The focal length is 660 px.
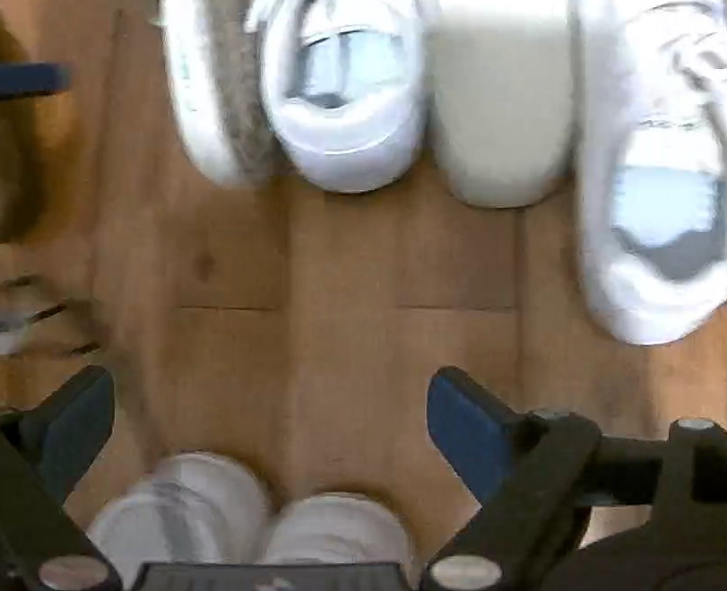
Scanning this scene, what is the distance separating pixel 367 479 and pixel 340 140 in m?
0.183

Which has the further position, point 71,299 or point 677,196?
point 71,299

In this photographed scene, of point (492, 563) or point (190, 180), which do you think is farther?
point (190, 180)

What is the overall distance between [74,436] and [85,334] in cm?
33.8

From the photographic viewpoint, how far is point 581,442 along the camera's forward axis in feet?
0.295

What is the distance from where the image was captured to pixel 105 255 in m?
0.415

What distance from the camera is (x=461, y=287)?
363 mm

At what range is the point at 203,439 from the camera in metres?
0.389

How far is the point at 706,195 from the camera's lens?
0.945ft

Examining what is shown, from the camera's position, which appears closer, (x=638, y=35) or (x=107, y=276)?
(x=638, y=35)

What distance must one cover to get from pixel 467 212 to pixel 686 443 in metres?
0.290

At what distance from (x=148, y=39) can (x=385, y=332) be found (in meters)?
0.259

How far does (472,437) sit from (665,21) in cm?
24.5

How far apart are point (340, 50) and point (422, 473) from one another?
228mm

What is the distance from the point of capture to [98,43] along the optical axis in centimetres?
43.1

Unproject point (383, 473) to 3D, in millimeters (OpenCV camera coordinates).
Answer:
(12, 98, 361)

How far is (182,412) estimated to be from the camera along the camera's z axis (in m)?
0.394

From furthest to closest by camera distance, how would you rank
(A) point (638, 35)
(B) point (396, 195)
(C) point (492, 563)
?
1. (B) point (396, 195)
2. (A) point (638, 35)
3. (C) point (492, 563)

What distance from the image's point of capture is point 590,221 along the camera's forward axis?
0.295 meters

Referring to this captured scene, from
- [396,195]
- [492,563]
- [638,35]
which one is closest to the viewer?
[492,563]

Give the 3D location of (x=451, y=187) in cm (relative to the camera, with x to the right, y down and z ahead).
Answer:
(4.9, -5.8, 36.3)

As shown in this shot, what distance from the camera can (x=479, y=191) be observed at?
1.155ft

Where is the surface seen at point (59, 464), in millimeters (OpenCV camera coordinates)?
(-47, 28, 97)
